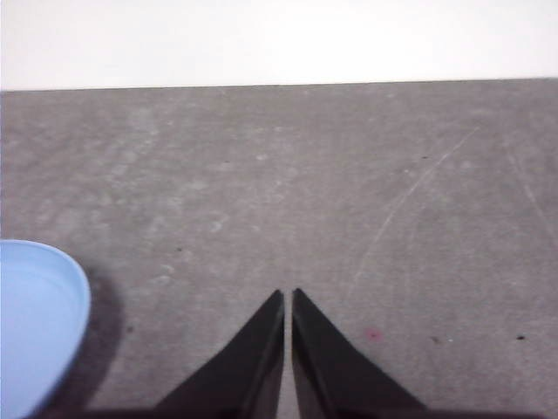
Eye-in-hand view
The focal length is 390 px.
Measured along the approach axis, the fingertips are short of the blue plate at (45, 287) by 5.5 in.
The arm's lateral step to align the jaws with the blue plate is 6.8 in left.
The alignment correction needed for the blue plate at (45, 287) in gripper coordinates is 6.8 in left and 3.3 in down.
